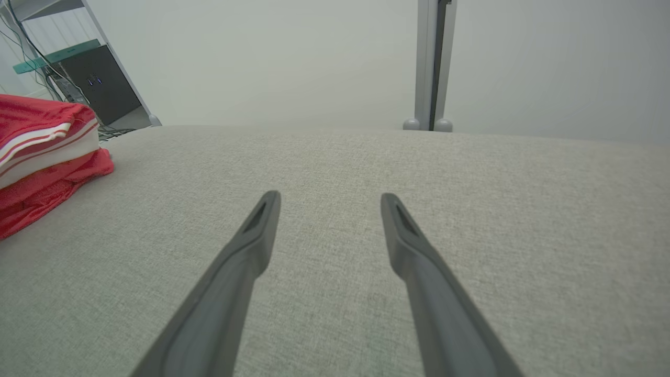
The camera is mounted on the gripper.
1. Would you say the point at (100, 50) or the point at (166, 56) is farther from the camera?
The point at (100, 50).
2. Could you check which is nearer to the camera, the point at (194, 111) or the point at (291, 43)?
The point at (291, 43).
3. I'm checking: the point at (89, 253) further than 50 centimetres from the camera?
No.
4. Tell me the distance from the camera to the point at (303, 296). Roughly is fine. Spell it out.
Seventeen centimetres.
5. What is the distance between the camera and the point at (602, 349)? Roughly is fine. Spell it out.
Twelve centimetres.
